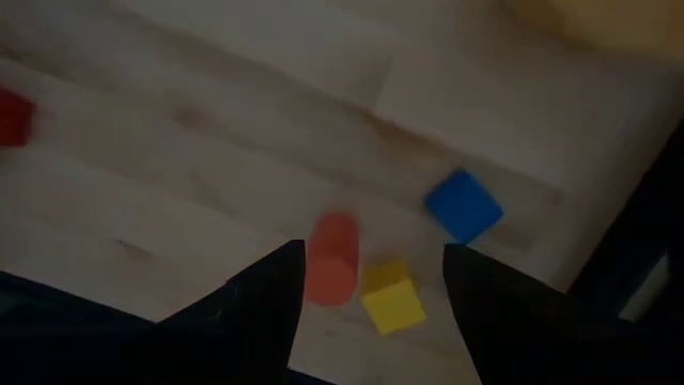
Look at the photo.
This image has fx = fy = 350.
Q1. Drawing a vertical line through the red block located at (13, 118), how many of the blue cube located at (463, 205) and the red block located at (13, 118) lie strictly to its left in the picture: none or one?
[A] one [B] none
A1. [B]

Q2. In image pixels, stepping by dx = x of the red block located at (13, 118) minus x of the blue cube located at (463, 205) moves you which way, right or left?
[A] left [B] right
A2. [A]

